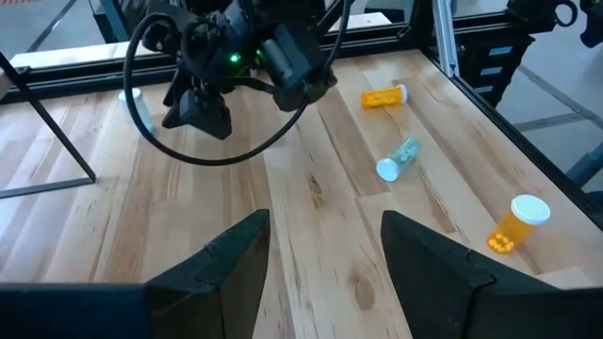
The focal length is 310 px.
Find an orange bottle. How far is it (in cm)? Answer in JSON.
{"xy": [529, 215], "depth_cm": 24.6}
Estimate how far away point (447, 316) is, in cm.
6.8
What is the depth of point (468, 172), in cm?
35.8
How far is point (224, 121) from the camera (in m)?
0.32
